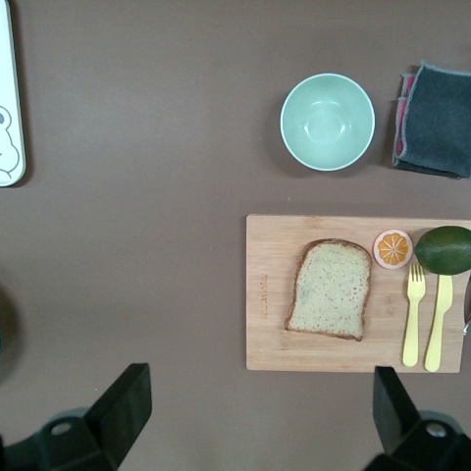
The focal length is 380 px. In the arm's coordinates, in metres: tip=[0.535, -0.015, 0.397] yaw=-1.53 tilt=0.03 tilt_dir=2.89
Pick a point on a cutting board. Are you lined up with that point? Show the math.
Cutting board: pixel (279, 239)
Going straight down, the gripper lands at: (282, 240)
Offset right in the picture ~ -0.005 m
Offset up in the picture ~ 0.001 m
Picture right, in the arm's axes = (cos(yaw), sin(yaw)) = (cos(-1.53), sin(-1.53)) = (0.041, -0.999)
Picture up, in the arm's axes = (-sin(yaw), cos(yaw)) = (0.999, 0.041)
Move = offset right * picture right + offset up * picture up = -0.005 * (0.041, -0.999) + 0.001 * (0.999, 0.041) = (0.001, 0.005) m
Target = tip + move = (0.535, -0.015) + (0.001, 0.005) = (0.536, -0.010) m
Length of the move = sqrt(0.001**2 + 0.005**2) = 0.005 m
Lined up (within 0.02 m)? 0.005 < 0.02, so yes
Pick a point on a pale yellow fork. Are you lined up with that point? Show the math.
Pale yellow fork: pixel (416, 289)
Going straight down, the gripper lands at: (282, 240)
Offset right in the picture ~ 0.192 m
Offset up in the picture ~ -0.074 m
Picture right, in the arm's axes = (cos(yaw), sin(yaw)) = (cos(-1.53), sin(-1.53)) = (0.041, -0.999)
Picture up, in the arm's axes = (-sin(yaw), cos(yaw)) = (0.999, 0.041)
Move = offset right * picture right + offset up * picture up = 0.192 * (0.041, -0.999) + (-0.074) * (0.999, 0.041) = (-0.066, -0.195) m
Target = tip + move = (0.535, -0.015) + (-0.066, -0.195) = (0.469, -0.210) m
Length of the move = sqrt((-0.066)**2 + (-0.195)**2) = 0.206 m
Lined up (within 0.02 m)? 0.206 >= 0.02, so no
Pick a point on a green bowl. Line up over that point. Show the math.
Green bowl: pixel (326, 118)
Going straight down, the gripper lands at: (282, 240)
Offset right in the picture ~ 0.062 m
Offset up in the picture ~ 0.169 m
Picture right, in the arm's axes = (cos(yaw), sin(yaw)) = (cos(-1.53), sin(-1.53)) = (0.041, -0.999)
Picture up, in the arm's axes = (-sin(yaw), cos(yaw)) = (0.999, 0.041)
Move = offset right * picture right + offset up * picture up = 0.062 * (0.041, -0.999) + 0.169 * (0.999, 0.041) = (0.171, -0.055) m
Target = tip + move = (0.535, -0.015) + (0.171, -0.055) = (0.706, -0.070) m
Length of the move = sqrt(0.171**2 + (-0.055)**2) = 0.180 m
Already lined up (within 0.02 m)? 0.180 >= 0.02, so no
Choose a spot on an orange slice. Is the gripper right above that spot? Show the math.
Orange slice: pixel (393, 244)
Going straight down, the gripper lands at: (282, 240)
Offset right in the picture ~ 0.159 m
Offset up in the picture ~ -0.007 m
Picture right, in the arm's axes = (cos(yaw), sin(yaw)) = (cos(-1.53), sin(-1.53)) = (0.041, -0.999)
Picture up, in the arm's axes = (-sin(yaw), cos(yaw)) = (0.999, 0.041)
Move = offset right * picture right + offset up * picture up = 0.159 * (0.041, -0.999) + (-0.007) * (0.999, 0.041) = (0.000, -0.159) m
Target = tip + move = (0.535, -0.015) + (0.000, -0.159) = (0.535, -0.174) m
Length of the move = sqrt(0.000**2 + (-0.159)**2) = 0.159 m
Lined up (within 0.02 m)? 0.159 >= 0.02, so no
